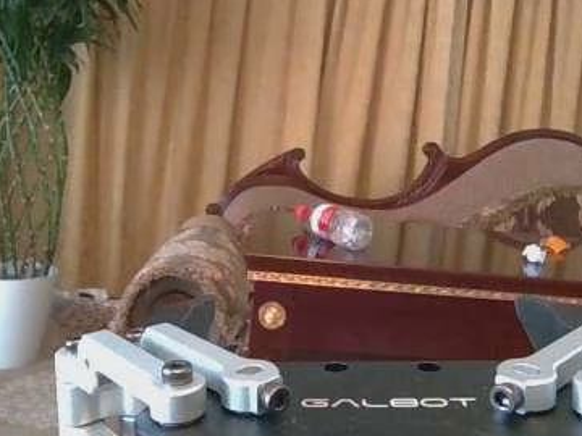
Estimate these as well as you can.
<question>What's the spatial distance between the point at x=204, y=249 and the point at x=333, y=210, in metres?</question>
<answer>0.898 m</answer>
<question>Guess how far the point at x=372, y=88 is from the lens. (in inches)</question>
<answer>121.9 in</answer>
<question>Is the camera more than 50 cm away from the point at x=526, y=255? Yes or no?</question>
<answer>yes</answer>
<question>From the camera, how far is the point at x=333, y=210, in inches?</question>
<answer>45.0 in</answer>
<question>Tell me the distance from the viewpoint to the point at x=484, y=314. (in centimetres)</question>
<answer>104.7 cm</answer>
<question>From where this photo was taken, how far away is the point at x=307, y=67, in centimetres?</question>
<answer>304.9 cm</answer>
